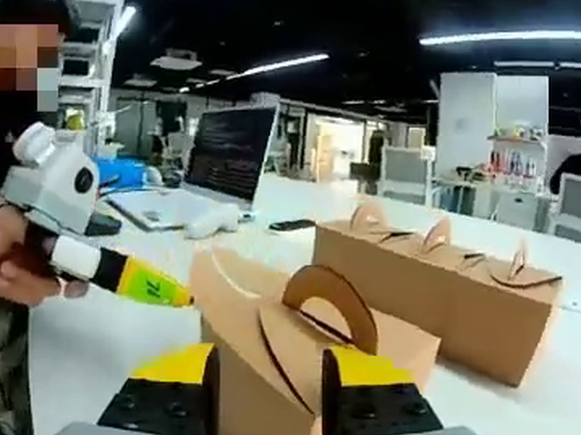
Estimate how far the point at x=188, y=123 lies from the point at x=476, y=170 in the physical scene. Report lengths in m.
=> 4.45
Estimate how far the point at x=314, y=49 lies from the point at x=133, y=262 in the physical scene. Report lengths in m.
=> 5.08
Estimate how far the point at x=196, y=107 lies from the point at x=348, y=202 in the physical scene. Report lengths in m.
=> 5.11
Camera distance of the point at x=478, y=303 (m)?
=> 0.26
